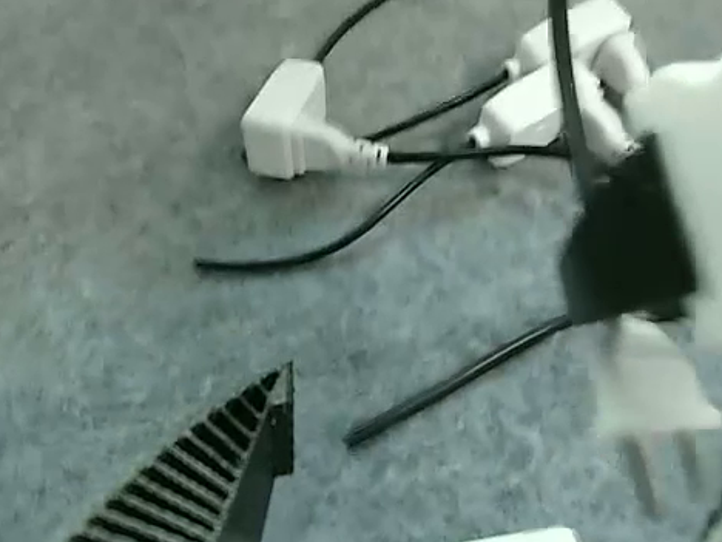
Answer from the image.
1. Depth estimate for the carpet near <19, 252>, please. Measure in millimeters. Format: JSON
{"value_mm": 278}
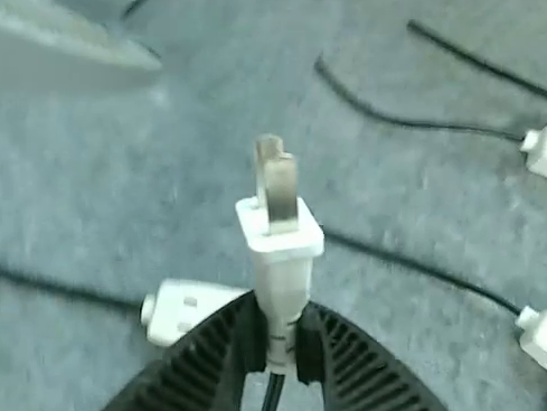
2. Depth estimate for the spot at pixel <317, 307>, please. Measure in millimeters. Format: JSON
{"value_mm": 124}
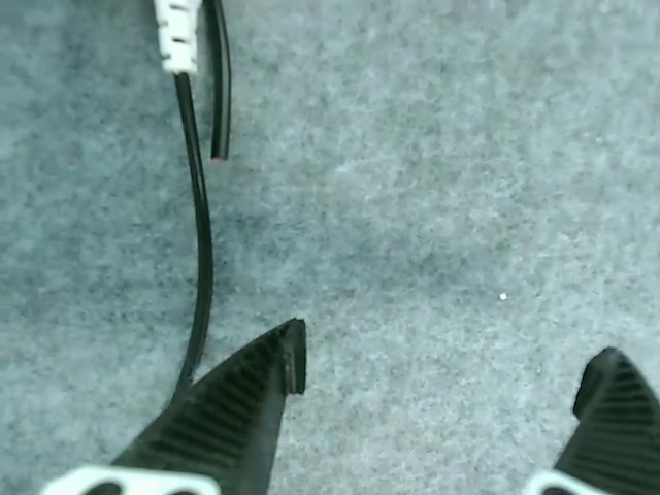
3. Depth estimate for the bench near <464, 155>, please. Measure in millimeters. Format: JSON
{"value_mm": 134}
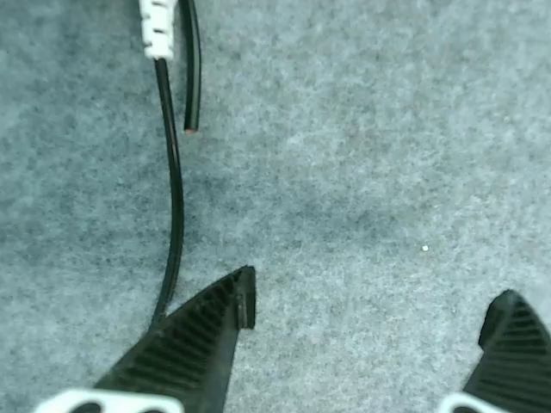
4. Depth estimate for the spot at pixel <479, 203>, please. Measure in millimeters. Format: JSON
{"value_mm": 139}
